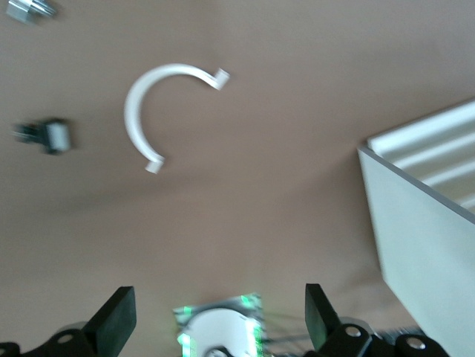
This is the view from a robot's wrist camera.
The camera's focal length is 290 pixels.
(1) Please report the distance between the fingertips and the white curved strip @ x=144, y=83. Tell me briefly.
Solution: My estimate: 35.9 cm.
